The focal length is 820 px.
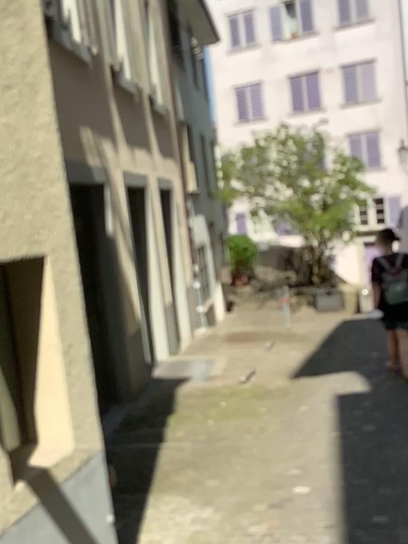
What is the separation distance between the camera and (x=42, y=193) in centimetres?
312

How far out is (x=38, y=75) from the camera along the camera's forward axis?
315cm

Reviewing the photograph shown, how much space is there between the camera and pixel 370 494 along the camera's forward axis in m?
4.56

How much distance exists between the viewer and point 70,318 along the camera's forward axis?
10.8 feet

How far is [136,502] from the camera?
3.70 m

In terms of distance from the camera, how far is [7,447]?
8.94 feet

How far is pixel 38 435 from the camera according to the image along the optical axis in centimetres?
308

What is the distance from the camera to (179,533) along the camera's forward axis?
430 cm
